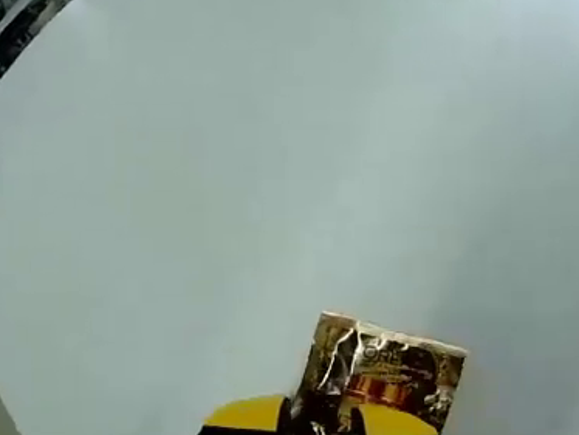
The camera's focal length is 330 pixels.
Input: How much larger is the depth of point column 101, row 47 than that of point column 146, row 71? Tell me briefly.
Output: Close to 52 millimetres.
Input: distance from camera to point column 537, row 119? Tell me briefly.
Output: It's roughly 146 millimetres from the lens.
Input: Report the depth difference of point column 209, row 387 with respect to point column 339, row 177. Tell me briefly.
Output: About -26 millimetres.
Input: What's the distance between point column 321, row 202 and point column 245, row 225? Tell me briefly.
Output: roughly 37 millimetres
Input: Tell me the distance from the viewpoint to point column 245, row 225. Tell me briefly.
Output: Looks like 156 millimetres.
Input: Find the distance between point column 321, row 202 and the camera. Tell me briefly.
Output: Maybe 152 millimetres.
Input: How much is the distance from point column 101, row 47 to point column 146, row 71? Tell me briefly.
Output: The distance is about 127 millimetres.
